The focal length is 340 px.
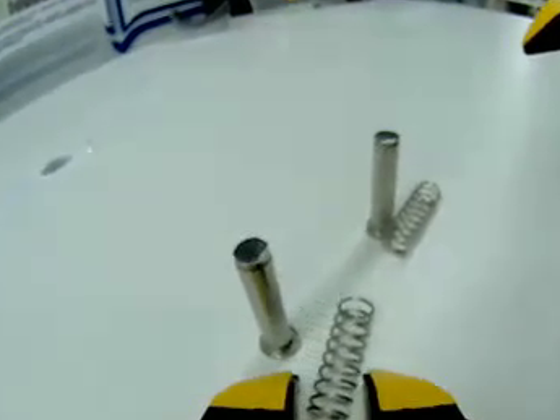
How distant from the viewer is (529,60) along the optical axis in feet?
1.464

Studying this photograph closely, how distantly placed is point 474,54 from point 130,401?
2.022 feet

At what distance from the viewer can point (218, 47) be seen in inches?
25.29

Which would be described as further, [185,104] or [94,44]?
[94,44]

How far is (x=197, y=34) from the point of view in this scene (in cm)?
82.8

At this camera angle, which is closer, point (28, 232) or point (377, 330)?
point (377, 330)

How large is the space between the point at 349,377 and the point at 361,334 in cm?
2.0

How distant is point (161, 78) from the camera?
20.36 inches

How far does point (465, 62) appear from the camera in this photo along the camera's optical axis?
427 mm

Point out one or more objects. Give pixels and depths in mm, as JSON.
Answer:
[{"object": "pin", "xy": [262, 294], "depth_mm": 108}, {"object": "spring", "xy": [343, 349], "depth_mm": 130}]

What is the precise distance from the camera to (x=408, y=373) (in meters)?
0.119

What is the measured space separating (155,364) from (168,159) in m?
0.187

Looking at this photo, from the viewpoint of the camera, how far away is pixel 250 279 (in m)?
0.104

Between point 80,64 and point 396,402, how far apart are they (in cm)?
103.8

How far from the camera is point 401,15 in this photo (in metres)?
0.832

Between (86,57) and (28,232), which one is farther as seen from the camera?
(86,57)

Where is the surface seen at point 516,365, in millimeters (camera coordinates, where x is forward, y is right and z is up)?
(108, 96, -66)

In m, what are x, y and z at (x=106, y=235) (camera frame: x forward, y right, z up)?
(0.214, -0.119, -0.017)
